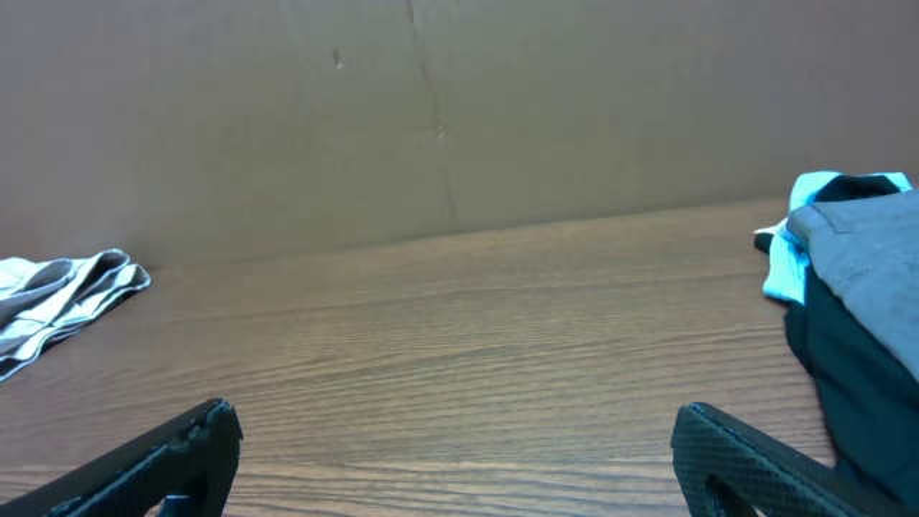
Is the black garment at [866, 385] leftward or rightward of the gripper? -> The answer is right.
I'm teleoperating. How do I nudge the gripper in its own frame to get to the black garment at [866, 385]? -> It's 0.243 m right, 0.112 m down and 0.148 m forward.
